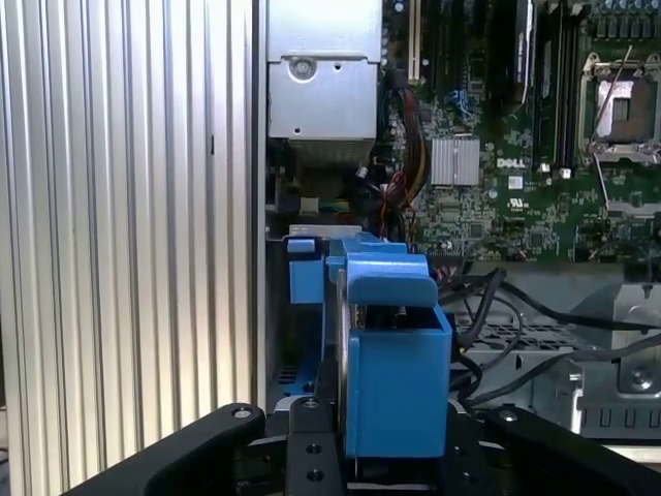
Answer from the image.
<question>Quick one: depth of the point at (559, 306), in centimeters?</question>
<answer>39.9 centimeters</answer>
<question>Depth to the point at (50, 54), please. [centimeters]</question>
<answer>38.3 centimeters</answer>
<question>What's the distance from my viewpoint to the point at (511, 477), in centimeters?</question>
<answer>9.9 centimeters</answer>
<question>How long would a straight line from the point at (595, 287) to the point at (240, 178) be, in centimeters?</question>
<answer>36.3 centimeters</answer>
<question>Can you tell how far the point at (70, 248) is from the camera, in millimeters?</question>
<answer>394 millimeters</answer>
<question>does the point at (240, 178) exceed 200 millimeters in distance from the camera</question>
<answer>yes</answer>
